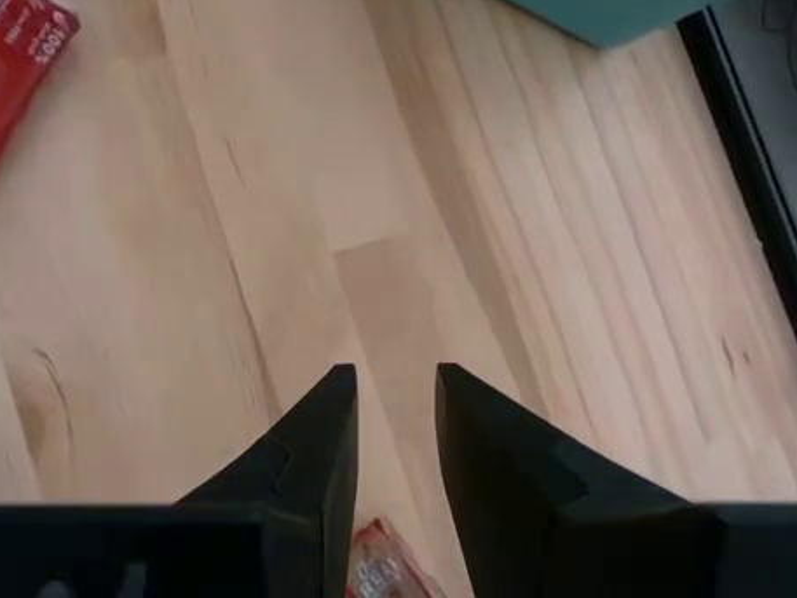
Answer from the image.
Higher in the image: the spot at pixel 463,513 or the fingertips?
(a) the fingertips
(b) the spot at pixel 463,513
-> a
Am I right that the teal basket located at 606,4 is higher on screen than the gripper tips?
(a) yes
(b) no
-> a
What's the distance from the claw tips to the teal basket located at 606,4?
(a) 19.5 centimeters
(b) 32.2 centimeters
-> b
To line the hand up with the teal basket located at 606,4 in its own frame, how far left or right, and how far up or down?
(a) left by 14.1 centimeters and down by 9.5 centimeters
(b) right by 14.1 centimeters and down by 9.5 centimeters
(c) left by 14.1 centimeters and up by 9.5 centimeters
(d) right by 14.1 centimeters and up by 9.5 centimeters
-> d
